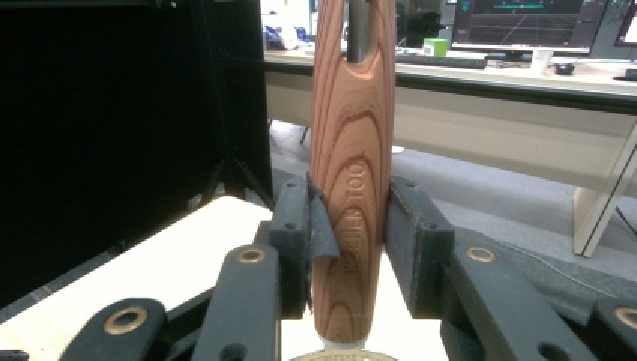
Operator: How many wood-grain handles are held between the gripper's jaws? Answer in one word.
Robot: One
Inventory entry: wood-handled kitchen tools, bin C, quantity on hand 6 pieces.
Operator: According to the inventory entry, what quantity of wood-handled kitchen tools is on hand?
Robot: The entry lists 6 pieces on hand.
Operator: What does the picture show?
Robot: A black two-jawed gripper is holding an upright wood-grain handle over a light-coloured table in an office-like room.
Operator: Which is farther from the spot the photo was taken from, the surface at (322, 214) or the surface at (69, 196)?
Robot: surface at (69, 196)
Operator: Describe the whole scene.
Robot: A dark gripper holds a brown wood-grain handle upright between its two jaws, above a pale tabletop. A black panel stands on the left, and behind it all is a desk with monitors, a white cup and other items. The floor looks like grey carpet.
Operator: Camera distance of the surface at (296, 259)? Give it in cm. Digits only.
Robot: 8
